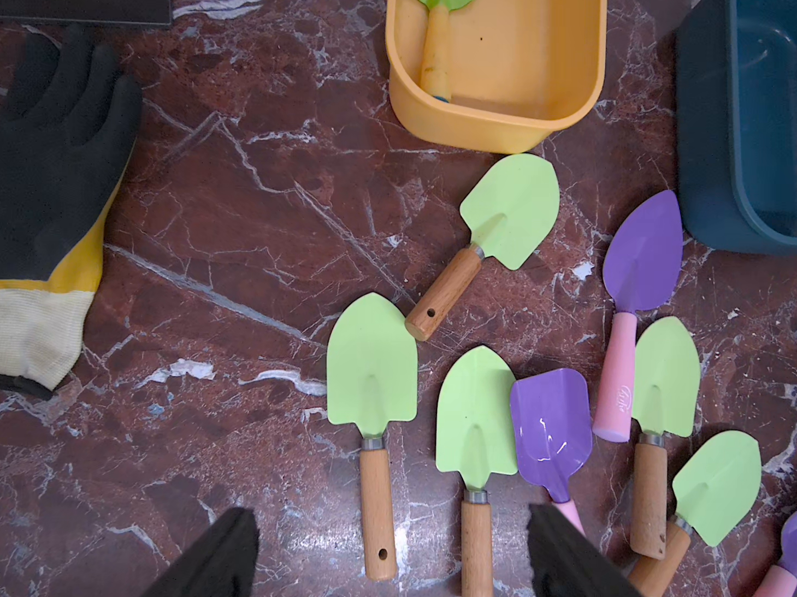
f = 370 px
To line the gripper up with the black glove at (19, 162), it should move twenty-four centimetres left and six centimetres up.
